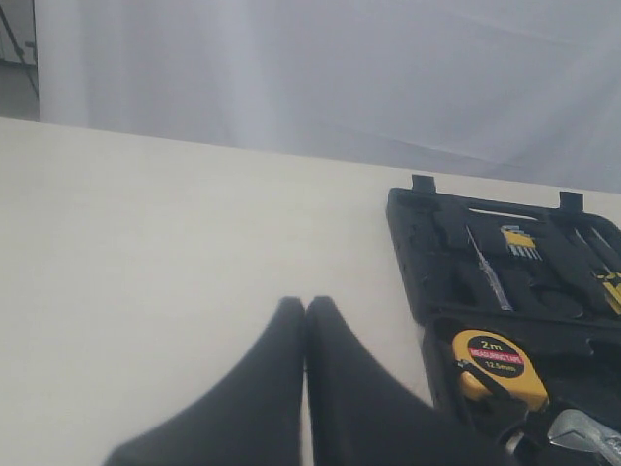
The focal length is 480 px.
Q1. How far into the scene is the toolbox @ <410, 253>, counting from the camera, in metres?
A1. Its depth is about 0.478 metres.

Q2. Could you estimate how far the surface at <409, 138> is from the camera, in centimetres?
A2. Looks like 103.6 centimetres.

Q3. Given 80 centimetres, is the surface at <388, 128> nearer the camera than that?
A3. no

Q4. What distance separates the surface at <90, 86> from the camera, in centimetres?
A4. 87.5 centimetres, roughly.

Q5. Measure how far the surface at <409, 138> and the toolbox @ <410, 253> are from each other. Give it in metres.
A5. It comes to 0.611 metres.

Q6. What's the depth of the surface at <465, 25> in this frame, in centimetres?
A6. Around 94.2 centimetres.

